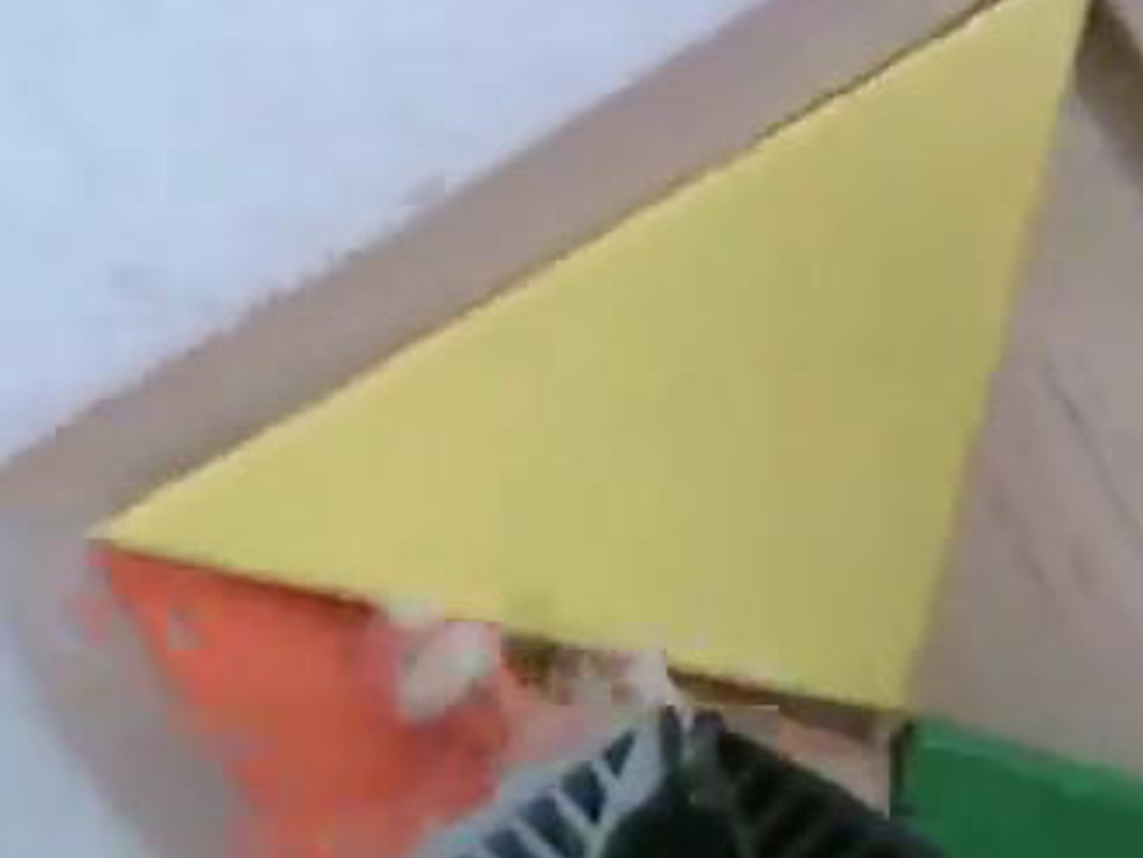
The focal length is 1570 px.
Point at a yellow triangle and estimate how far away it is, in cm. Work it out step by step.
Position in the image: (689, 446)
Endpoints: (593, 244), (860, 700)
Apparent size = √((860 - 593)² + (700 - 244)²) = 528 px
Actual size ≈ 4.8 cm
Depth = focal length × actual size / apparent size = 1570 × 4.8 / 528 = 14.3 cm
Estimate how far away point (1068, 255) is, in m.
0.15
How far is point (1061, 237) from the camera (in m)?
0.15
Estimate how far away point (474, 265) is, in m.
0.14
